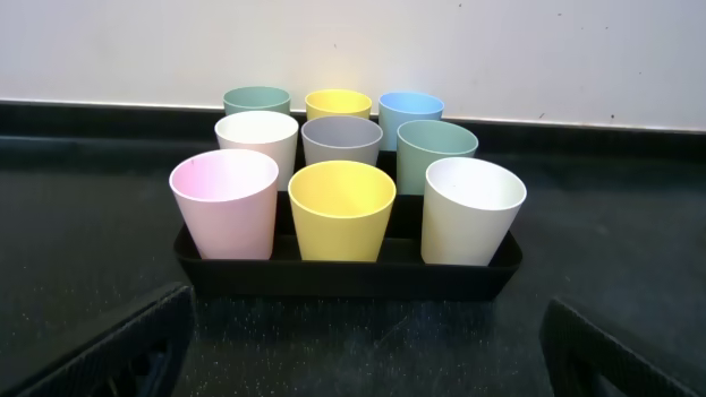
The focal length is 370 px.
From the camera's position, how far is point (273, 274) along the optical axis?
0.851 feet

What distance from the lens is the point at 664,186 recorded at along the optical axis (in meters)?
0.471

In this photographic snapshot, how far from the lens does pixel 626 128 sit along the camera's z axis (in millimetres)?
504

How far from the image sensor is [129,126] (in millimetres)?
474

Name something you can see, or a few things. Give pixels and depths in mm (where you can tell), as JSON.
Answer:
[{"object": "pink cup", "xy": [226, 206], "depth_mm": 235}, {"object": "tray", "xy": [345, 276], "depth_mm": 263}, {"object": "yellow cup", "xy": [342, 210]}, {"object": "white cup", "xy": [470, 210], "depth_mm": 245}]

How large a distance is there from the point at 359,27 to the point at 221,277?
316mm

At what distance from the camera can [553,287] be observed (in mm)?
308

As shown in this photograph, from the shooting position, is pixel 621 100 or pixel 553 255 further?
pixel 621 100

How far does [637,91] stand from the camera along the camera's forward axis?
1.578 ft

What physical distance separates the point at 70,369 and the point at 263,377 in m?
0.188

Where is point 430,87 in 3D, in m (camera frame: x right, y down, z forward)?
(0.097, -0.140, 0.463)

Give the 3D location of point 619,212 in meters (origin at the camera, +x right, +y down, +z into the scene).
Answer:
(0.298, 0.015, 0.412)

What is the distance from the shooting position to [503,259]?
0.937ft

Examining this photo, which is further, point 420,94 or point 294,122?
point 420,94

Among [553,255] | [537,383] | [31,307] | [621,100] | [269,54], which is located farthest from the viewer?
[621,100]

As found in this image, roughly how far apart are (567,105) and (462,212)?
1.122 ft

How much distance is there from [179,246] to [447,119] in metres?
0.358

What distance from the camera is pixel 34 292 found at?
0.273 m
